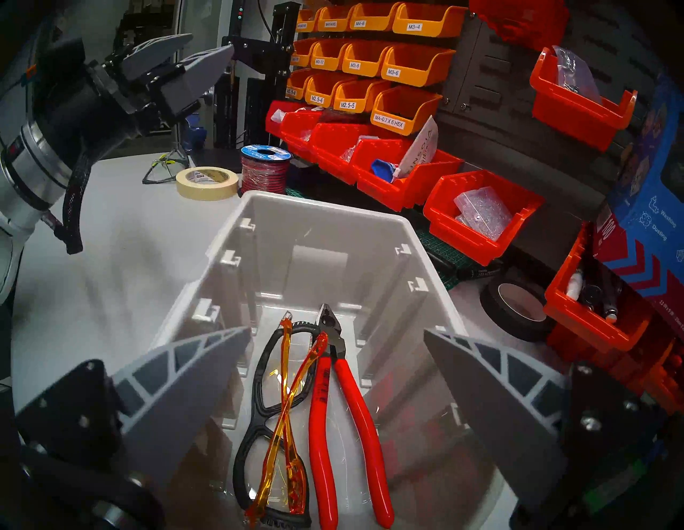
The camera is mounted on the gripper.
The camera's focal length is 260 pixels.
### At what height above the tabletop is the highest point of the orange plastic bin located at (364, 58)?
It reaches 299 mm.

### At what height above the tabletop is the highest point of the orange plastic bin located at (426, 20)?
Its top is 366 mm up.

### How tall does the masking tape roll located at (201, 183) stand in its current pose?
It stands 22 mm high.

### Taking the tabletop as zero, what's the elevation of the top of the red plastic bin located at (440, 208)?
Its top is 149 mm up.

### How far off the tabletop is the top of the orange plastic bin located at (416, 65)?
Its top is 297 mm up.

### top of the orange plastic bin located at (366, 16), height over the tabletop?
Its top is 370 mm up.

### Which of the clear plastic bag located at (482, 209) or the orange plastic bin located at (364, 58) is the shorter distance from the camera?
That would be the clear plastic bag.

